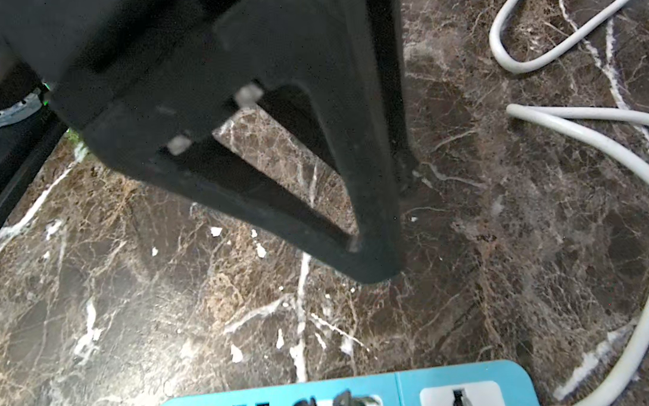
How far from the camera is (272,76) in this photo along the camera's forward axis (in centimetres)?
6.9

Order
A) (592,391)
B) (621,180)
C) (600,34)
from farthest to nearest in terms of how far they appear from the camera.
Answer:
(600,34), (621,180), (592,391)

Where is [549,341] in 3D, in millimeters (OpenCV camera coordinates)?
(115, 66, 207)

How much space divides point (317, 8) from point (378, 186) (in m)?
0.042

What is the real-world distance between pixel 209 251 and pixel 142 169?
149mm

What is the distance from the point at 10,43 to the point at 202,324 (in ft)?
0.561

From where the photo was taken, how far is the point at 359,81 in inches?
2.83

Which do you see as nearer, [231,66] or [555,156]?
[231,66]

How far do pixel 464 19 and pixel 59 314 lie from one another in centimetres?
35.0

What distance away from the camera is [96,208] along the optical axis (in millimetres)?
247

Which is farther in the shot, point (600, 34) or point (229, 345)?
point (600, 34)

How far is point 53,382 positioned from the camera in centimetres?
19.8

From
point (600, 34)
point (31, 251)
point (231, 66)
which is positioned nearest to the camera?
point (231, 66)

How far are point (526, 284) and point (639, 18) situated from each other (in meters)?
0.269

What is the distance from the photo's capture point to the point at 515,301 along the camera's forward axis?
217 millimetres

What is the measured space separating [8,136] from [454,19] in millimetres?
345

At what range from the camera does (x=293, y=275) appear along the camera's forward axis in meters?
0.225

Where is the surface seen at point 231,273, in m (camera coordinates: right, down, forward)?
(-0.052, 0.037, 0.226)

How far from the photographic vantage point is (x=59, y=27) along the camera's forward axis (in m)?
0.059

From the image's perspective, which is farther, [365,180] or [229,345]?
[229,345]

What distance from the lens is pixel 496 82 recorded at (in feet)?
0.983

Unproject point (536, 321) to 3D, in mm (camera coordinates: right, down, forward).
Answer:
(111, 57, 212)

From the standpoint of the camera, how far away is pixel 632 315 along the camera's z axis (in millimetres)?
214
